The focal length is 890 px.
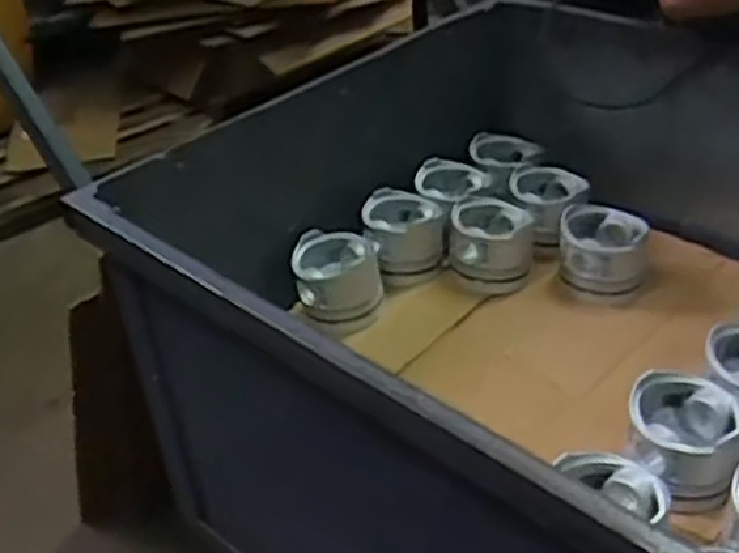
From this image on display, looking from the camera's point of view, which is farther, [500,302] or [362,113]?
[362,113]

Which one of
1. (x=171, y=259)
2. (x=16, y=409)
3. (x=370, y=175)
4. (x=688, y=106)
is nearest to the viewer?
(x=171, y=259)

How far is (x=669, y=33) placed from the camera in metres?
1.12

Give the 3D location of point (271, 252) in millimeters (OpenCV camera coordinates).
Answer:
(-118, -28, 1067)

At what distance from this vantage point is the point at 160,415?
104.3 cm

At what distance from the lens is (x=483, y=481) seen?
596 millimetres

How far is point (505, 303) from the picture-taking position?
43.73 inches

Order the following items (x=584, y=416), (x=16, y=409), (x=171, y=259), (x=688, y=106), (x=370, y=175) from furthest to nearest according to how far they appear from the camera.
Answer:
(x=16, y=409) → (x=370, y=175) → (x=688, y=106) → (x=584, y=416) → (x=171, y=259)

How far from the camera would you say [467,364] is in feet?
3.50

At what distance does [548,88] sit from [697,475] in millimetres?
580

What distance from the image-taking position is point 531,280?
3.760ft

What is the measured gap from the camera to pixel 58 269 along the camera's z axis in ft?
5.73

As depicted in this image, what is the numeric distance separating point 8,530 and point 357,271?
0.80 metres

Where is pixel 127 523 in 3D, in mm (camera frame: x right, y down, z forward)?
(-361, 368, 1321)

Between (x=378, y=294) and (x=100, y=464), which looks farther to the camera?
(x=100, y=464)

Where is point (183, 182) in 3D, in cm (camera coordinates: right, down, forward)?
(-20.6, -10.5, 98.4)

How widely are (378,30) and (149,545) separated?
5.603ft

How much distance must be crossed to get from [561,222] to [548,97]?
0.626 ft

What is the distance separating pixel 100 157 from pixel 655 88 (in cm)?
159.3

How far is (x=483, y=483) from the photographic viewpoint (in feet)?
1.96

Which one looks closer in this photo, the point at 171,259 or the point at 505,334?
the point at 171,259

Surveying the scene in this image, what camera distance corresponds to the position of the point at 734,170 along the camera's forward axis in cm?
132.6

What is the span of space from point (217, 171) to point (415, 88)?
1.247 ft
